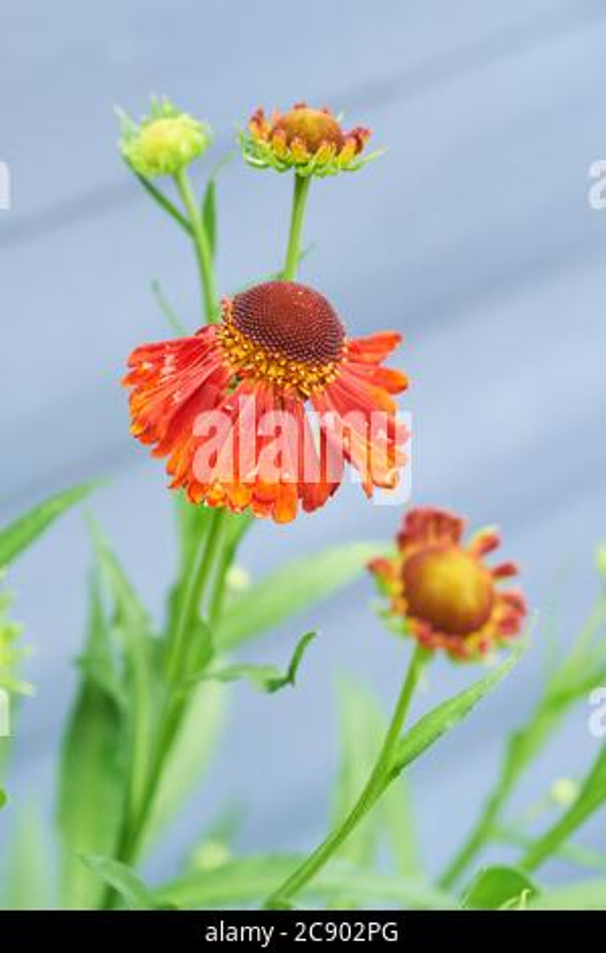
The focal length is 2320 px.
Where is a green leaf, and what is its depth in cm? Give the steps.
Location: (90, 769)
Edge pixels: (82, 907), (94, 578)
Span in pixels = √((94 - 82)² + (907 - 578)²) = 329 px
True span ≈ 6.9 cm
Distance from the camera = focal length · true span / span in pixels = 2320 · 6.9 / 329 = 48.7 cm
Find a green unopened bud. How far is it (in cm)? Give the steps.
Location: (163, 140)
Edge pixels: (120, 149), (209, 132)
Span in pixels = √((209 - 120)² + (149 - 132)²) = 91 px
True span ≈ 1.6 cm
Distance from the camera = focal length · true span / span in pixels = 2320 · 1.6 / 91 = 40.8 cm
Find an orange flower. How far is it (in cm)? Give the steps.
Location: (268, 404)
Edge pixels: (130, 402), (396, 408)
Span in pixels = √((396 - 130)² + (408 - 402)²) = 266 px
True span ≈ 4.1 cm
Distance from the camera = focal length · true span / span in pixels = 2320 · 4.1 / 266 = 35.8 cm
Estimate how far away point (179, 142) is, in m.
0.401
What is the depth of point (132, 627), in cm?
43.9
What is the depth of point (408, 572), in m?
0.436
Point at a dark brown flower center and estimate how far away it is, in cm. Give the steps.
Location: (290, 323)
Edge pixels: (234, 299), (341, 345)
Span in pixels = √((341 - 234)² + (345 - 299)²) = 116 px
True span ≈ 1.8 cm
Distance from the camera = focal length · true span / span in pixels = 2320 · 1.8 / 116 = 36.0 cm
